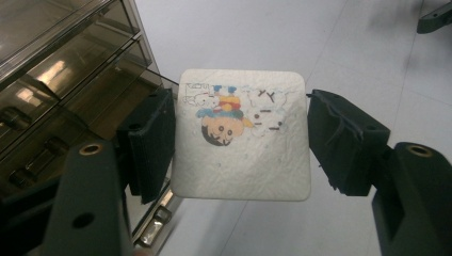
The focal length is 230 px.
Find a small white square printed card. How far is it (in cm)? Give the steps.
Location: (240, 161)
Endpoints: (176, 133), (307, 136)
Span in the image = √((307 − 176)² + (136 − 133)²) = 131 px
Actual span ≈ 5.0 cm
Depth = focal length × actual span ÷ span in the image = 230 × 5.0 ÷ 131 = 8.8 cm
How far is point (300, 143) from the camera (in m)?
0.088
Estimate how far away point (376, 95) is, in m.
0.240
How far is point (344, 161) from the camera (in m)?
0.069
